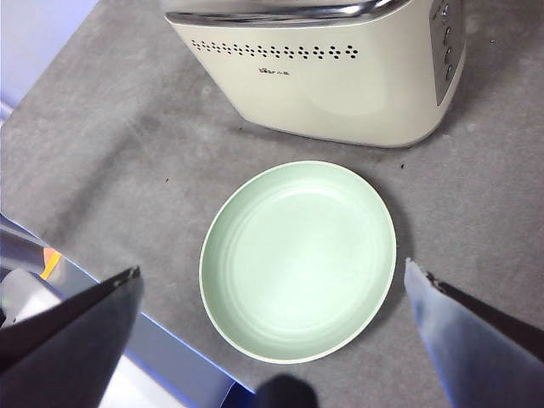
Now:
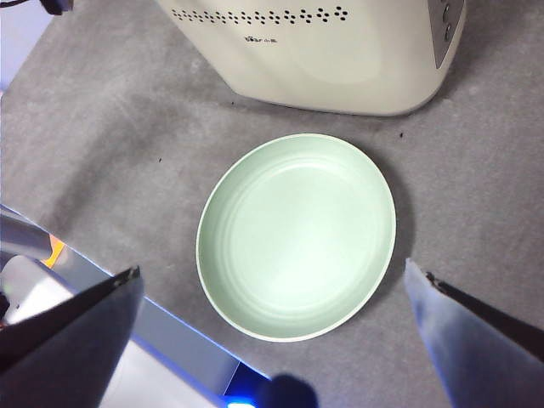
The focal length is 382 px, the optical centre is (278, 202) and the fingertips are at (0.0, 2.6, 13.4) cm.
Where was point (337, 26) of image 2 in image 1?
[347, 63]
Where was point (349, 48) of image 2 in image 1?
[357, 83]
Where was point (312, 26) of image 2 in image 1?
[323, 62]
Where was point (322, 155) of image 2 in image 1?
[326, 182]
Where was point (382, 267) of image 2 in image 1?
[382, 292]
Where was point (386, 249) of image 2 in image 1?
[386, 275]
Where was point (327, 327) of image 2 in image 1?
[326, 351]
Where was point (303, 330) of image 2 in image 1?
[302, 352]
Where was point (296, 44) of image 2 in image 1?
[307, 77]
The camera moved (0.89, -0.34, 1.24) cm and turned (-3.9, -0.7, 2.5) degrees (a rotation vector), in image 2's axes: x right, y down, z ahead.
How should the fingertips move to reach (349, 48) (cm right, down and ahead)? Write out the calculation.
Match in image 1: (357, 83)
Lens distortion: small
With the camera's turn undone = (357, 83) rotated by (3.9, 0.7, -2.5) degrees = (358, 50)
Parallax in x = 358 - 349 = 9 px, too small to triangulate
Depth: about 29.2 cm
Right of the camera = (x - centre x) * depth / focal length = (349 - 278) * 29.2 / 382 = 5.4 cm
Down from the camera = (y - centre y) * depth / focal length = (48 - 202) * 29.2 / 382 = -11.8 cm
Offset = (right, down, depth) - fingertips = (5.4, -11.8, 29.2) - (0.0, 2.6, 13.4) = (5.4, -14.4, 15.8) cm
Would the fingertips close on that exact spot? no
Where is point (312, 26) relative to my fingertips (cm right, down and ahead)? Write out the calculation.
Match in image 1: (323, 62)
Lens distortion: small
With the camera's turn undone = (323, 62) rotated by (3.9, 0.7, -2.5) degrees = (322, 29)
Parallax in x = 322 - 312 = 10 px
Pixels from centre = 322 - 278 = 44 px
Depth = (focal length * move right - pixels from centre * move ahead) / parallax = (382 * 0.89 - 44 * 1.24) / 10 = (339.98 - 54.56) / 10 = 285.42 / 10 = 28.5 cm
Right of the camera = (x - centre x) * depth / focal length = (312 - 278) * 28.5 / 382 = 2.5 cm
Down from the camera = (y - centre y) * depth / focal length = (26 - 202) * 28.5 / 382 = -13.1 cm
Offset = (right, down, depth) - fingertips = (2.5, -13.1, 28.5) - (0.0, 2.6, 13.4) = (2.5, -15.7, 15.1) cm
Would the fingertips close on that exact spot? no
